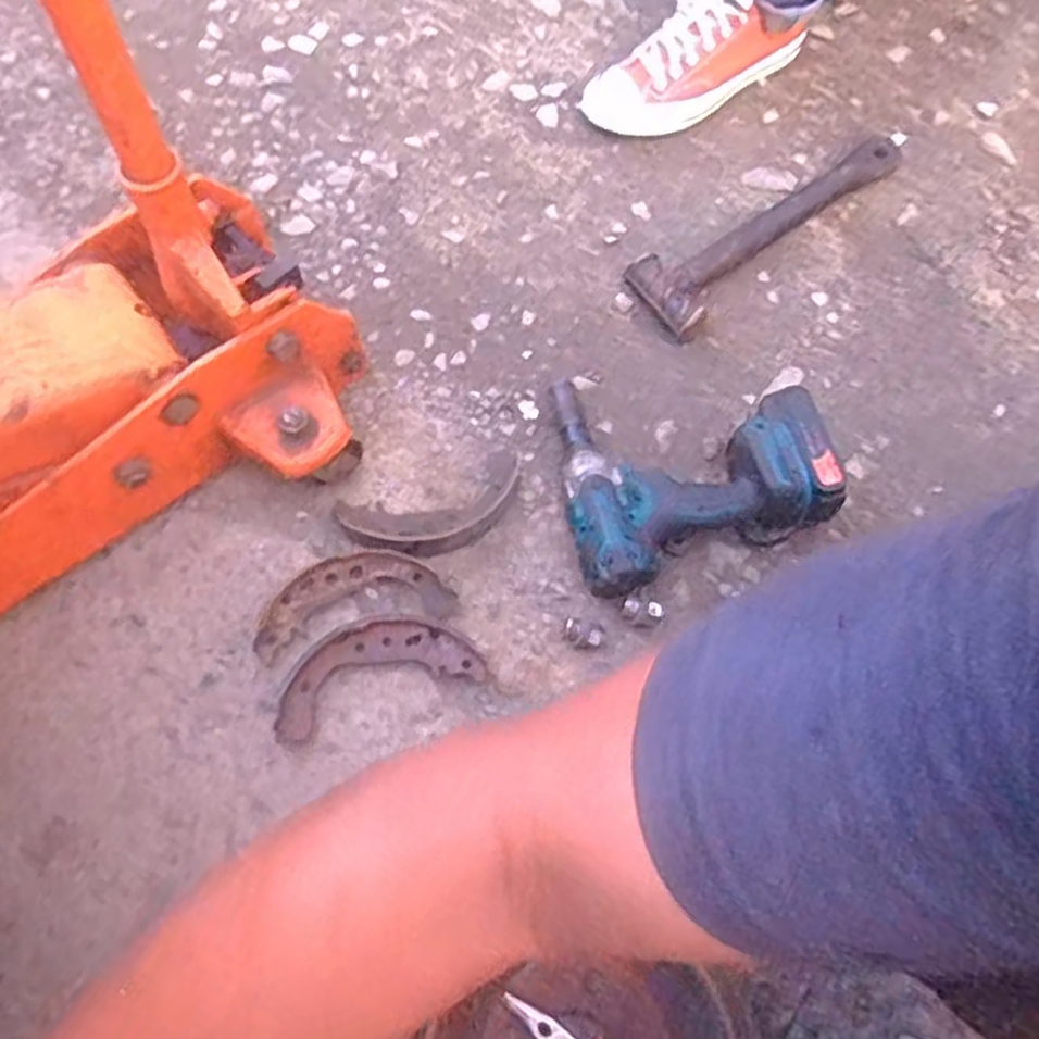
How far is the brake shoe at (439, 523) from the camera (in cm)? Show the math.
Edges: (338, 524), (519, 468)
True size across the view ≈ 17.2 cm
Size in pixels = sqrt((519 - 338)^2 + (524 - 468)^2) = 189 px
Focal length ≈ 820 px
Depth = focal length * true size / size in pixels = 820 * 17.2 / 189 = 74.6 cm
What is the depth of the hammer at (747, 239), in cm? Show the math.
Edges: (658, 322), (886, 137)
True size across the view ≈ 30.8 cm
Size in pixels = sqrt((886 - 658)^2 + (322 - 137)^2) = 294 px
Depth = focal length * true size / size in pixels = 820 * 30.8 / 294 = 85.9 cm
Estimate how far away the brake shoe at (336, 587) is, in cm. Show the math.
Edges: (253, 647), (456, 594)
True size across the view ≈ 18.1 cm
Size in pixels = sqrt((456 - 253)^2 + (647 - 594)^2) = 210 px
Depth = focal length * true size / size in pixels = 820 * 18.1 / 210 = 70.7 cm
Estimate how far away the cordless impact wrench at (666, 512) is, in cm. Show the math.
Edges: (564, 489), (846, 489)
True size across the view ≈ 25.7 cm
Size in pixels = 846 - 564 = 282 px
Depth = focal length * true size / size in pixels = 820 * 25.7 / 282 = 74.7 cm
